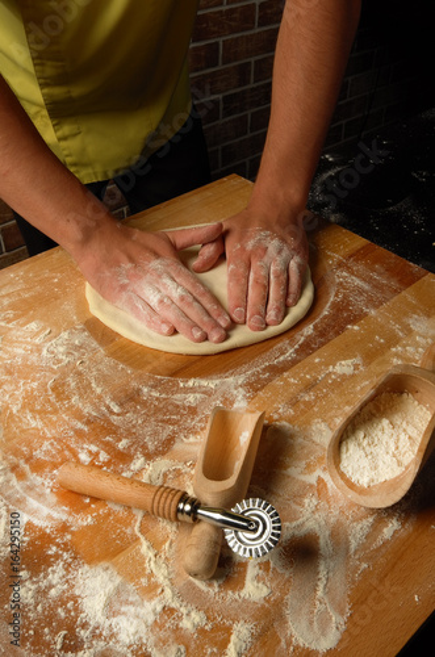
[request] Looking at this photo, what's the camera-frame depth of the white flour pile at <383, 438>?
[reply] 28.1 inches
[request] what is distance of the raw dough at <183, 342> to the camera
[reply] 32.9 inches
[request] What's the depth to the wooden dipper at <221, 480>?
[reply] 26.9 inches
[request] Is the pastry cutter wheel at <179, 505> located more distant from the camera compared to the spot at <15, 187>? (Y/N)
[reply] N
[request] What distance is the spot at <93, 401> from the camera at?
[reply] 30.8 inches
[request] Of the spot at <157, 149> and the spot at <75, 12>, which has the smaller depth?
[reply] The spot at <75, 12>
